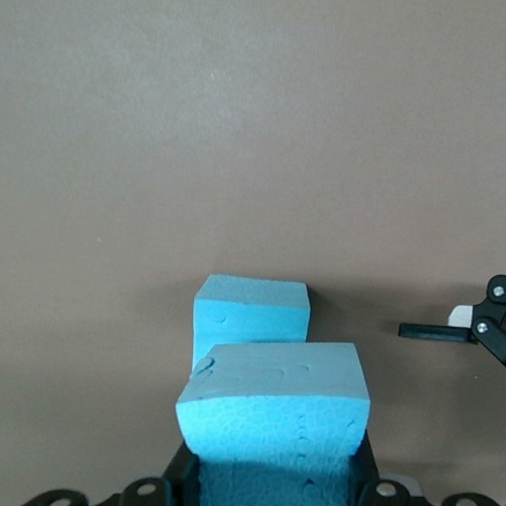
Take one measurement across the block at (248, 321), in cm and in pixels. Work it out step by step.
Physical span ~ 5.8 cm
Edges: (193, 321), (309, 321)
Span in pixels = 309 - 193 = 116 px
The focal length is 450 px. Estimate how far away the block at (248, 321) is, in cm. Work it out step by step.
Distance from the camera = focal length * physical span / span in pixels = 450 * 5.8 / 116 = 22.5 cm
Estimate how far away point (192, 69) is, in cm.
24.8
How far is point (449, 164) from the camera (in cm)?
27.0
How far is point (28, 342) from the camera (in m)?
0.277
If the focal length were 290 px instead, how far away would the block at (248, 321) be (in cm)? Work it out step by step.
Distance from the camera = focal length * physical span / span in pixels = 290 * 5.8 / 116 = 14.5 cm
